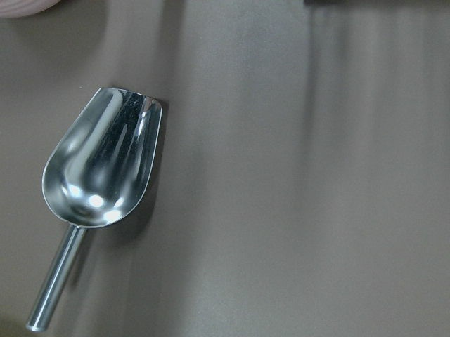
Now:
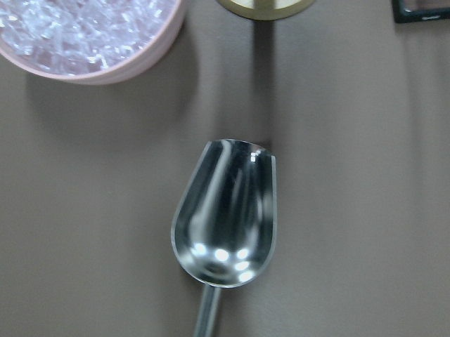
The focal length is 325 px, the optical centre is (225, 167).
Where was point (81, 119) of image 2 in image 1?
out of view
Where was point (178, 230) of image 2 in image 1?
[52, 170]
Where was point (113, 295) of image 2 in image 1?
out of view
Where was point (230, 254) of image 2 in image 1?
[105, 201]
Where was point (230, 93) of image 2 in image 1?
[135, 45]
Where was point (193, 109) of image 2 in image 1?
[96, 56]
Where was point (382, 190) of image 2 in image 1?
[272, 157]
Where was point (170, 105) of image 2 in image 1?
[73, 50]
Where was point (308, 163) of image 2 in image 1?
[203, 123]
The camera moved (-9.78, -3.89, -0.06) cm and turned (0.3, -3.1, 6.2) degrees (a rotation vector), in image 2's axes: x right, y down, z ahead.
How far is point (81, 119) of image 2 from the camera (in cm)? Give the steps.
Match in image 1: out of view, so can't triangulate
Estimated depth ≈ 36.8 cm
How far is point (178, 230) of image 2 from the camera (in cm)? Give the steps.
Match in image 1: (52, 170)
Lens distortion: small
Without the rotation = (52, 170) rotated by (-0.3, 3.1, -6.2) degrees = (75, 189)
Parallax in x = 75 - 178 = -103 px
Pixels from centre = 75 - 225 = -150 px
Depth = (focal length · move right - pixels from centre · move ahead) / parallax = (325 · (-9.78) - (-150) · (-0.06)) / (-103) = (-3178.5 - 9) / (-103) = -3187.5 / (-103) = 30.9 cm
